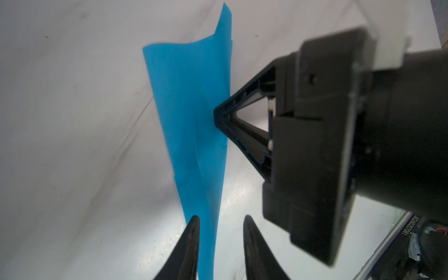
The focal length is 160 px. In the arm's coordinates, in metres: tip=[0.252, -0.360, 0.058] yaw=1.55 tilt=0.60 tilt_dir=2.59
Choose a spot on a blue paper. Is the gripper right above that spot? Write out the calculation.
Blue paper: pixel (189, 69)
Spot straight below the gripper: (202, 199)
Error right in the image ≈ -0.013 m
Error up in the image ≈ 0.108 m
Image right, in the arm's axes = (cos(yaw), sin(yaw)) = (cos(1.55), sin(1.55)) = (0.021, 1.000)
Image up, in the arm's axes = (-sin(yaw), cos(yaw)) = (-1.000, 0.021)
Move = error right × image right + error up × image up = -0.013 × (0.021, 1.000) + 0.108 × (-1.000, 0.021) = (-0.108, -0.011) m
Goal = tip + move = (0.252, -0.360) + (-0.108, -0.011) = (0.144, -0.371) m
Length of the move = √((-0.108)² + (-0.011)²) = 0.109 m
Lined up (within 0.02 m)? 0.109 ≥ 0.02, so no
